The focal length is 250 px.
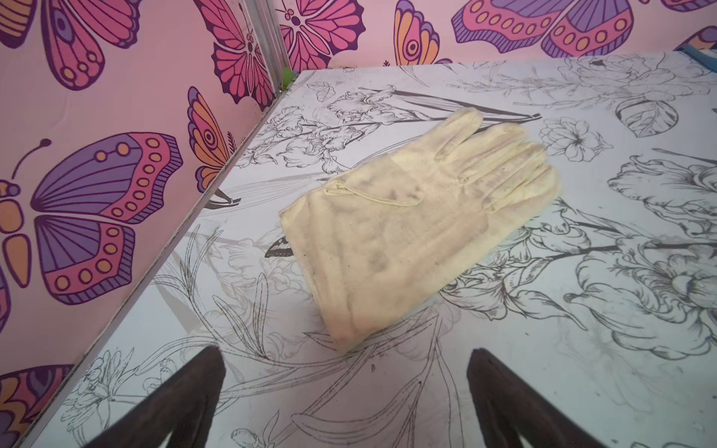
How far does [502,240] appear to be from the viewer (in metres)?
0.187

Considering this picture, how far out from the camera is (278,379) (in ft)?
0.528

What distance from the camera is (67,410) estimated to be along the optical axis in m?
0.170

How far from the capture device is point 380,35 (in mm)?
401

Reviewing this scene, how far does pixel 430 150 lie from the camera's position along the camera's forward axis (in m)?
0.252

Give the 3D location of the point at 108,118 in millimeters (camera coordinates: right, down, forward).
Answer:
(-230, -92, 242)

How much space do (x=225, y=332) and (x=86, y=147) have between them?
0.209 meters

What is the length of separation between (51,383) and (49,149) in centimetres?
19.0

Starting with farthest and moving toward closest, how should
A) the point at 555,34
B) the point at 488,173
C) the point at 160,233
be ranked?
the point at 555,34, the point at 160,233, the point at 488,173

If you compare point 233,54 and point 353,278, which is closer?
point 353,278

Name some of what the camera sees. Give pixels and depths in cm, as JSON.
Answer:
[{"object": "cream fabric glove", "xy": [407, 240], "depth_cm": 20.0}]

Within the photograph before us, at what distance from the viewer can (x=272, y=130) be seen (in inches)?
13.30

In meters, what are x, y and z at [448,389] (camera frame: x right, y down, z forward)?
(0.059, 0.091, 0.143)

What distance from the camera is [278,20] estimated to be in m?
0.425

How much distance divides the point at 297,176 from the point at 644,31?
470mm

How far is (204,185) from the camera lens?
0.356 metres

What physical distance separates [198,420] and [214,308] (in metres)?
0.128
